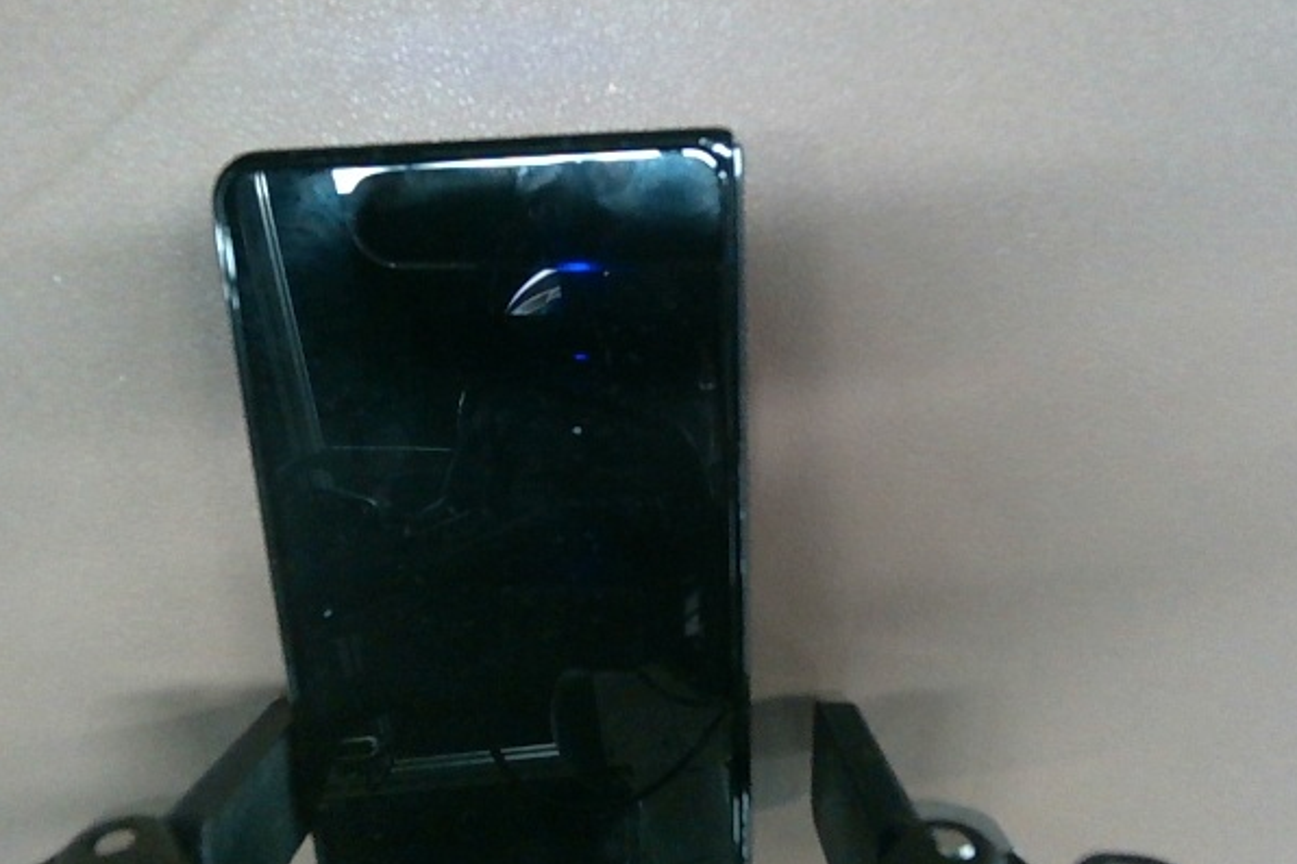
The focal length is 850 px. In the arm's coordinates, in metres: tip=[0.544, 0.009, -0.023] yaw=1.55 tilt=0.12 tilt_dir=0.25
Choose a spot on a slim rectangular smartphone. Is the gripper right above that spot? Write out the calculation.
Slim rectangular smartphone: at (486, 334)
Going straight down, the gripper lands at: (574, 721)
Error right in the image: about -0.010 m
Error up in the image: about 0.081 m
Image right, in the arm's axes = (cos(yaw), sin(yaw)) = (cos(1.55), sin(1.55)) = (0.021, 1.000)
Image up, in the arm's axes = (-sin(yaw), cos(yaw)) = (-1.000, 0.021)
Move = error right * image right + error up * image up = -0.010 * (0.021, 1.000) + 0.081 * (-1.000, 0.021) = (-0.081, -0.008) m
New position = tip + move = (0.544, 0.009) + (-0.081, -0.008) = (0.463, 0.001) m
Length of the move = sqrt((-0.081)^2 + (-0.008)^2) = 0.081 m
Lined up (within 0.02 m)? 0.081 >= 0.02, so no
